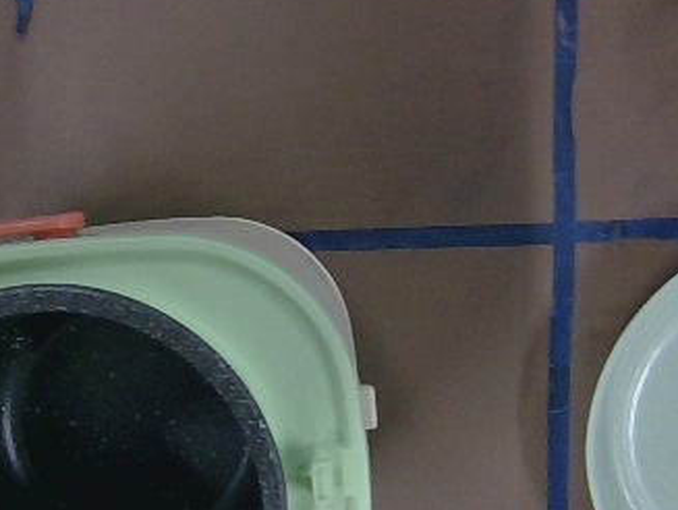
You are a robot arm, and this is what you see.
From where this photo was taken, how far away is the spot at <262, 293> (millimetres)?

Approx. 283 mm

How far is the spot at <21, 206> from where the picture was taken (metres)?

Approx. 0.457 m

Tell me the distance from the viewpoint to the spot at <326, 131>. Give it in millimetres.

Approx. 449 mm

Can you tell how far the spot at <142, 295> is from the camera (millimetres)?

Approx. 276 mm

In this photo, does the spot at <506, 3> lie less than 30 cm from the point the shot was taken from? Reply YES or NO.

NO

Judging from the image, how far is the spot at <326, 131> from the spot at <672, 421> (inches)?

Approx. 8.3 in

